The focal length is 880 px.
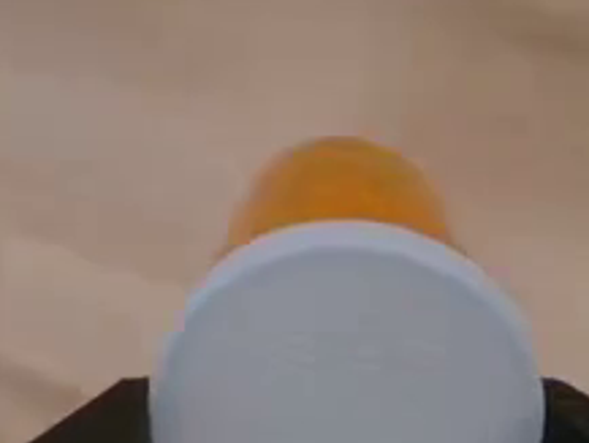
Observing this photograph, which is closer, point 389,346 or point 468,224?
point 389,346

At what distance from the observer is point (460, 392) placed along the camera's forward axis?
9.2cm

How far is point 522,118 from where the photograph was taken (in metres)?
0.208

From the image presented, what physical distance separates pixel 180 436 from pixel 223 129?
0.140 metres

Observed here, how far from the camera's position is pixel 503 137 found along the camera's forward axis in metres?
0.210

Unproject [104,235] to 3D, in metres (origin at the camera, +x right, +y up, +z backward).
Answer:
(-0.052, -0.004, -0.242)

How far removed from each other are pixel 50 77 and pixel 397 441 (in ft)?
0.571

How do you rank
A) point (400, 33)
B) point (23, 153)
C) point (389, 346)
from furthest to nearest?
point (23, 153)
point (400, 33)
point (389, 346)

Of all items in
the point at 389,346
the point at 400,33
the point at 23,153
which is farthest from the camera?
the point at 23,153

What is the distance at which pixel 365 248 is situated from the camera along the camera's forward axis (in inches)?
3.52

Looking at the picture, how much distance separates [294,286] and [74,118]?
0.162 metres

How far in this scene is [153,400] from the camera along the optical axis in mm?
96

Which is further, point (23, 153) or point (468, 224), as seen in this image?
point (23, 153)

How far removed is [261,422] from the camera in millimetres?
94

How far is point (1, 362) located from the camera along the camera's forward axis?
259 millimetres

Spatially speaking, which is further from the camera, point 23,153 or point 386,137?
point 23,153

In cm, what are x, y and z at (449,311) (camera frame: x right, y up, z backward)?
(1.6, -0.9, -9.0)

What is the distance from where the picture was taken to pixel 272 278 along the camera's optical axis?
0.091 meters

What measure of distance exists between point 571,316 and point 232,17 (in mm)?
110

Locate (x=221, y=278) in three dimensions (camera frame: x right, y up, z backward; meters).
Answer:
(-0.008, -0.006, -0.093)

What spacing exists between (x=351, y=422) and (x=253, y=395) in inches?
0.42

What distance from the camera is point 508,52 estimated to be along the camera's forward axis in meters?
0.206

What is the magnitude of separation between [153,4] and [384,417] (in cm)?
15.9
